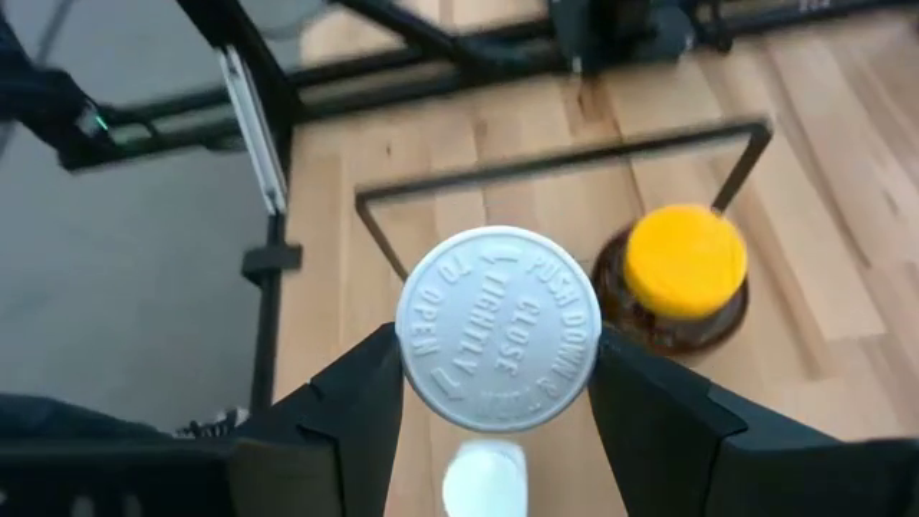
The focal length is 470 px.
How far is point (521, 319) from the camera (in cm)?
9.9
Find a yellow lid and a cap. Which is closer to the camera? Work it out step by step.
Yellow lid: at (684, 249), depth ≈ 19.7 cm
Cap: at (498, 308), depth ≈ 9.9 cm
Comparison: 9.9 < 19.7
Closer to the camera: cap
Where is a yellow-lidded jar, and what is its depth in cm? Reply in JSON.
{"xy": [668, 279], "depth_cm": 19.3}
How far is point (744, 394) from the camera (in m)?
0.33
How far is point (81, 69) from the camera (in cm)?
203.3
